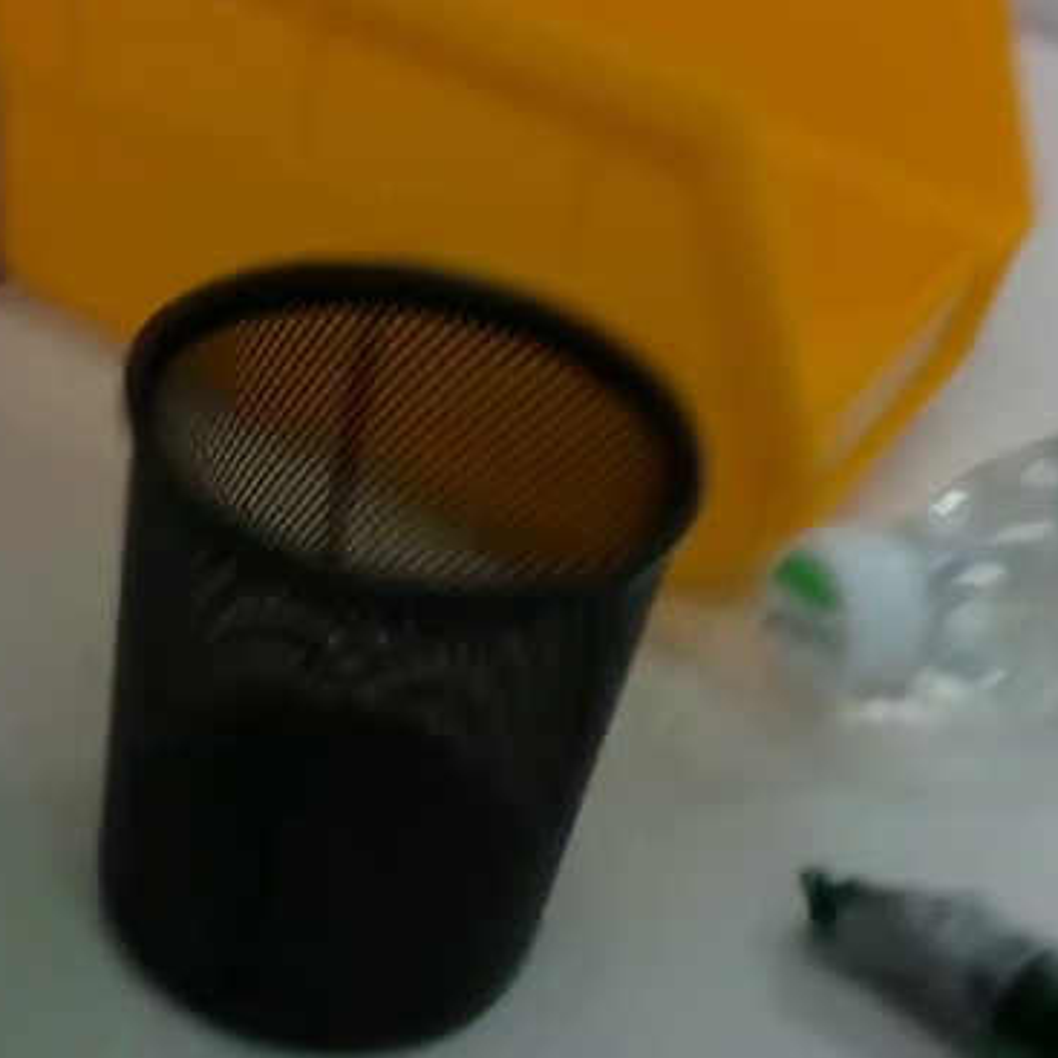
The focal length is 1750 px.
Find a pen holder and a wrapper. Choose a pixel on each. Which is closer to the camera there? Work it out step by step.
Pen holder: pixel (358, 716), depth ≈ 23.4 cm
Wrapper: pixel (1039, 996), depth ≈ 29.0 cm
Comparison: 23.4 < 29.0
Answer: pen holder
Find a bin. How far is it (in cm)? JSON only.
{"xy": [560, 171], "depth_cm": 33.6}
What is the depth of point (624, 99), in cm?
31.8
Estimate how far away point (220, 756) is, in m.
0.248
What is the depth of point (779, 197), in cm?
44.1
